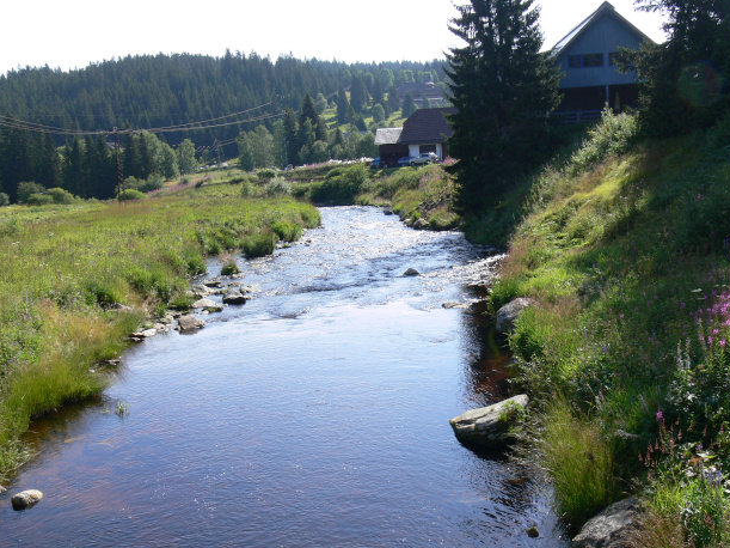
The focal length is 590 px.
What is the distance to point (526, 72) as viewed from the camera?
3234 centimetres

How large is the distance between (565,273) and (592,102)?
1382 inches

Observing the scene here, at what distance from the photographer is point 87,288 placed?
1671cm

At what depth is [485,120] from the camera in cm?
3209

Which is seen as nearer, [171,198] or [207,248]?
[207,248]

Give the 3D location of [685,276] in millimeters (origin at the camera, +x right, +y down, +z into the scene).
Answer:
(5506, 51, 10142)

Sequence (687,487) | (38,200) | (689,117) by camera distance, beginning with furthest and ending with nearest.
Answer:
1. (38,200)
2. (689,117)
3. (687,487)

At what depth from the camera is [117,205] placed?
4981 cm

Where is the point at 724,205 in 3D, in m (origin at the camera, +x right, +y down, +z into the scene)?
(7.58, -1.45, 12.43)

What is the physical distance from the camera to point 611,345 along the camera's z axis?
877 centimetres

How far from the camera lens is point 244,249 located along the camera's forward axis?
96.3ft

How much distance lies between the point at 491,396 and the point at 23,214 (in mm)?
49691

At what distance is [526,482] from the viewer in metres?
7.84

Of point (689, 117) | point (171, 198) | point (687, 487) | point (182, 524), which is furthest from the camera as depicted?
point (171, 198)

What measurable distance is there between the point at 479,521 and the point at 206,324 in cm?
1152

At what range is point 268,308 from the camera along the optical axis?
18.5m

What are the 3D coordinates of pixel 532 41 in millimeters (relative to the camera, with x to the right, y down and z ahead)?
(9154, -12724, 32146)

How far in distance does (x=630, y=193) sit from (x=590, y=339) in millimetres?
11960

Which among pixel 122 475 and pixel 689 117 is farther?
pixel 689 117

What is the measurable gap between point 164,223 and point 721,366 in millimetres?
29388

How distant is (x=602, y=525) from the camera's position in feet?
20.0

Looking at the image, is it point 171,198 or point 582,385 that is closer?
point 582,385

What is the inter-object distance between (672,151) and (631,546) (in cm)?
1904
